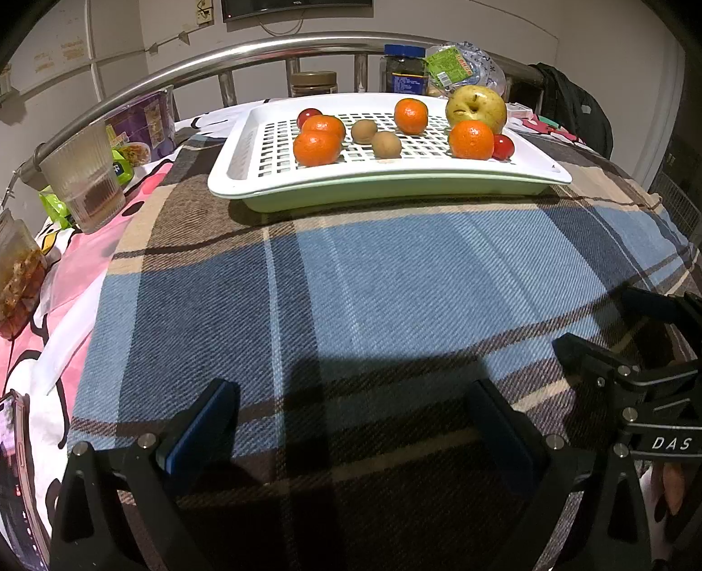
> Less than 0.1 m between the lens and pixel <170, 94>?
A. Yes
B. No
B
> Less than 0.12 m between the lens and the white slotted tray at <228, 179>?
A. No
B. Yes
A
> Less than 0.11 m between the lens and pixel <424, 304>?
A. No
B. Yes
A
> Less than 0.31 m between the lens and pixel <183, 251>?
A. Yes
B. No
A
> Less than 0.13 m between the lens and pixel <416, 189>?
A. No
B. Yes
A
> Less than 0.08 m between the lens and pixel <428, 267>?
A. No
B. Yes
A
